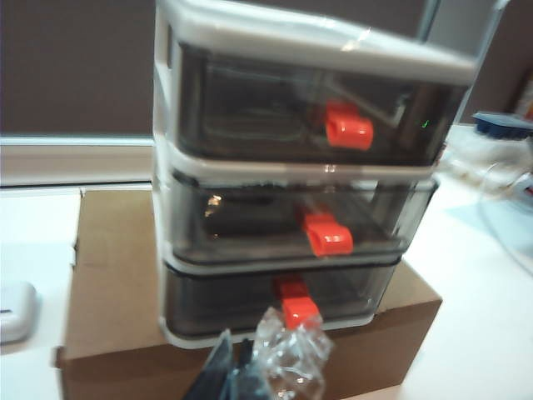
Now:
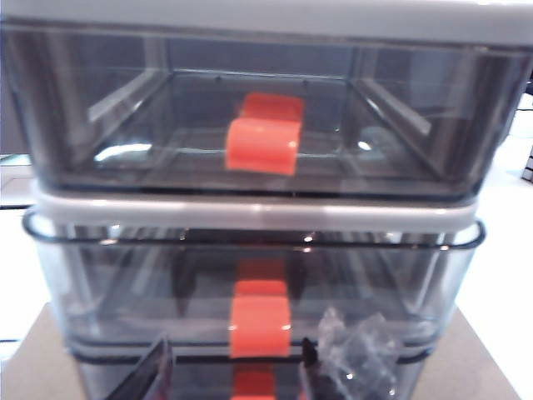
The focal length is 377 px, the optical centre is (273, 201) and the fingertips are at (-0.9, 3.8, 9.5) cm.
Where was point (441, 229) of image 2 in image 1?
[413, 181]
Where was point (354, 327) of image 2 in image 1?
[360, 246]
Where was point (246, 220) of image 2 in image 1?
[319, 176]
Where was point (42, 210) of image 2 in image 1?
[187, 168]
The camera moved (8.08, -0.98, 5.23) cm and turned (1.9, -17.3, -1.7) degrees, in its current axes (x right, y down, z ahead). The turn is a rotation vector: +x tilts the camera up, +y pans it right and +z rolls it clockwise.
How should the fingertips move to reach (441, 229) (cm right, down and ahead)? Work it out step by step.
Match in image 1: (413, 181)
Lens distortion: small
Corrected for the turn = (413, 181) rotated by (-1.9, 17.3, 1.7) degrees = (564, 198)
Disparity in x = 564 - 441 = 123 px
Pixels from centre = 564 - 273 = 291 px
Depth = (focal length * move right - pixels from centre * move ahead) / disparity = (377 * 8.08 - 291 * 5.23) / 123 = (3046.16 - 1521.93) / 123 = 1524.23 / 123 = 12.4 cm
Right of the camera = (x - centre x) * depth / focal length = (441 - 273) * 12.4 / 377 = 5.5 cm
Down from the camera = (y - centre y) * depth / focal length = (229 - 201) * 12.4 / 377 = 0.9 cm
From the fingertips = (right, down, depth) - fingertips = (5.5, 0.9, 12.4) - (-0.9, 3.8, 9.5) = (6.4, -2.9, 2.9) cm
Between the fingers? no
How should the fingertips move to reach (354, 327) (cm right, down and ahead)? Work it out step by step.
Match in image 1: (360, 246)
Lens distortion: small
Corrected for the turn = (360, 246) rotated by (-1.9, 17.3, 1.7) degrees = (492, 270)
Disparity in x = 492 - 354 = 138 px
Pixels from centre = 492 - 273 = 219 px
Depth = (focal length * move right - pixels from centre * move ahead) / disparity = (377 * 8.08 - 219 * 5.23) / 138 = (3046.16 - 1145.37) / 138 = 1900.79 / 138 = 13.8 cm
Right of the camera = (x - centre x) * depth / focal length = (354 - 273) * 13.8 / 377 = 3.0 cm
Down from the camera = (y - centre y) * depth / focal length = (327 - 201) * 13.8 / 377 = 4.6 cm
From the fingertips = (right, down, depth) - fingertips = (3.0, 4.6, 13.8) - (-0.9, 3.8, 9.5) = (3.9, 0.8, 4.3) cm
Between the fingers? no
